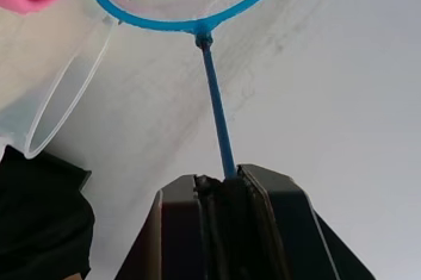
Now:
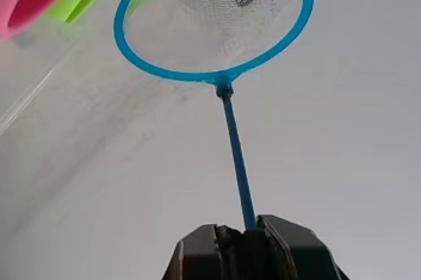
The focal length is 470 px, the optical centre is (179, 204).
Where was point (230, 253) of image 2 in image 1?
on the gripper
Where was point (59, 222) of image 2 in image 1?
hidden
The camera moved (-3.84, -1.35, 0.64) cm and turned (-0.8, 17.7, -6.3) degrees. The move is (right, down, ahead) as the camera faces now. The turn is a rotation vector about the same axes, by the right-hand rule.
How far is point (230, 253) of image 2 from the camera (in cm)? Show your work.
Match in image 1: it moves with the camera, so can't triangulate
Depth by eye ≈ 8.1 cm
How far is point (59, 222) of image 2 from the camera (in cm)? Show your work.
Match in image 1: hidden, so can't triangulate
Depth by eye ≈ 90.2 cm
